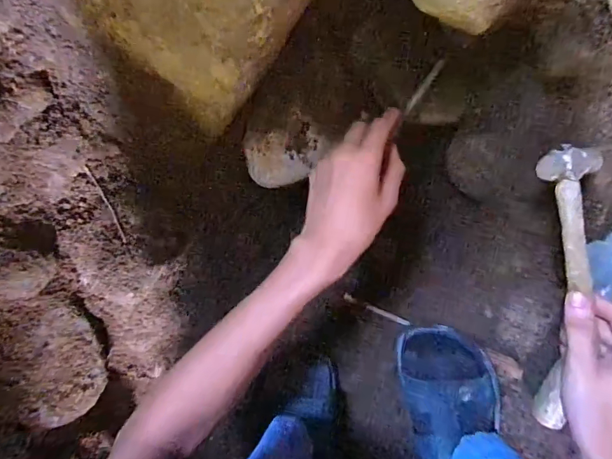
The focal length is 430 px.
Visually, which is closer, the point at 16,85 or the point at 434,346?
the point at 16,85

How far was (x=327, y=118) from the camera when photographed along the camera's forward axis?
46.4cm

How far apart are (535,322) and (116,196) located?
51.1 cm

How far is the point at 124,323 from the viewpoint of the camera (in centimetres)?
53.6

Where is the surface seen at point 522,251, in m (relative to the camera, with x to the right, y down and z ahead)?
(0.252, 0.024, 0.532)

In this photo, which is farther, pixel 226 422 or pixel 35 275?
pixel 226 422

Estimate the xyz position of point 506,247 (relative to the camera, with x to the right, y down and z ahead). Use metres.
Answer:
(0.237, 0.020, 0.539)

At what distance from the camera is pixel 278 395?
1.832 ft

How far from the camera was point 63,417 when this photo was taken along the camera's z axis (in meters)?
0.49

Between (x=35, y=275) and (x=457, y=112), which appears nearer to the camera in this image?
(x=35, y=275)

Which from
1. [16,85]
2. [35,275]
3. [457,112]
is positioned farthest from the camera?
[457,112]

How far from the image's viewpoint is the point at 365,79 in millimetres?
453

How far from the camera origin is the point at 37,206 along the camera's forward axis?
0.45m

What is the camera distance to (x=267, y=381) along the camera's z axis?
557mm

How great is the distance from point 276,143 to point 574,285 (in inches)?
12.23

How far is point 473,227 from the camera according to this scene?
54.9 cm

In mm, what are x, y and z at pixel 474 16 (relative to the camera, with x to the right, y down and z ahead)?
(140, -179, 363)

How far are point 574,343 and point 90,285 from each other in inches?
19.15

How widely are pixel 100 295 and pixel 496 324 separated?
478 mm

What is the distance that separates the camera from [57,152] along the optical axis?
442mm

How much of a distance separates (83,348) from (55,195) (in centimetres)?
17.8

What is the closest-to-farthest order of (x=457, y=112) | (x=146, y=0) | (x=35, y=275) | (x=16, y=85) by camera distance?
(x=146, y=0) → (x=16, y=85) → (x=35, y=275) → (x=457, y=112)

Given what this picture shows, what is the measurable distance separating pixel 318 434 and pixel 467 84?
0.45m
